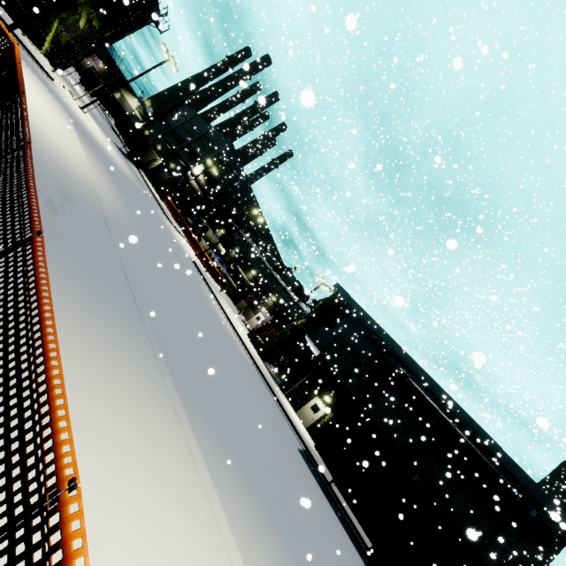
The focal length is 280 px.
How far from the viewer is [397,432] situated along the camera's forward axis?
2219 centimetres

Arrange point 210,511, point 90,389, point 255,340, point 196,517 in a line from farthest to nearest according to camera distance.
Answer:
point 255,340 → point 210,511 → point 196,517 → point 90,389

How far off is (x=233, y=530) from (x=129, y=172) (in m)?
34.7

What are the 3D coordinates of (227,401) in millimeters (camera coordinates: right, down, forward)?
(-2098, 4515, 10742)

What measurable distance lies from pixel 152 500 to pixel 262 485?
569cm

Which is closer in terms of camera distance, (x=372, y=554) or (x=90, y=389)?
(x=90, y=389)

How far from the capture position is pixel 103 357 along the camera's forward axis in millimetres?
5031

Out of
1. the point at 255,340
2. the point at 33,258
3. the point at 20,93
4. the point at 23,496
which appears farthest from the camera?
the point at 255,340

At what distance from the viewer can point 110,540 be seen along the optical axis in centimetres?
307

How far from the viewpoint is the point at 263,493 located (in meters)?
8.23

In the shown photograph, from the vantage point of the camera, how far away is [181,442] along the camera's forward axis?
18.3 ft

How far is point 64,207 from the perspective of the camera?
781 cm

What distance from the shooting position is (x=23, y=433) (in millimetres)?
2172

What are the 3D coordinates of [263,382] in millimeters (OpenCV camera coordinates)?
(-1496, 7482, 21281)

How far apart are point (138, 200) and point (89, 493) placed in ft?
79.9

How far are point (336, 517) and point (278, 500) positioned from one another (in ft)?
27.3

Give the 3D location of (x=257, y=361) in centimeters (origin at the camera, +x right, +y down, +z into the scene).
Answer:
(-215, 668, 2414)

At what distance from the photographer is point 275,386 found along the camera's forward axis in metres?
23.8

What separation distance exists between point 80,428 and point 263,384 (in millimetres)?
18023

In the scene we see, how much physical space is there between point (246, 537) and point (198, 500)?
2.12 meters

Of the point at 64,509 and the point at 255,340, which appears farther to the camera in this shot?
the point at 255,340

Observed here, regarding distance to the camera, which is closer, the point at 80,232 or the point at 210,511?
the point at 210,511

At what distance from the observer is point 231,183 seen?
173 feet
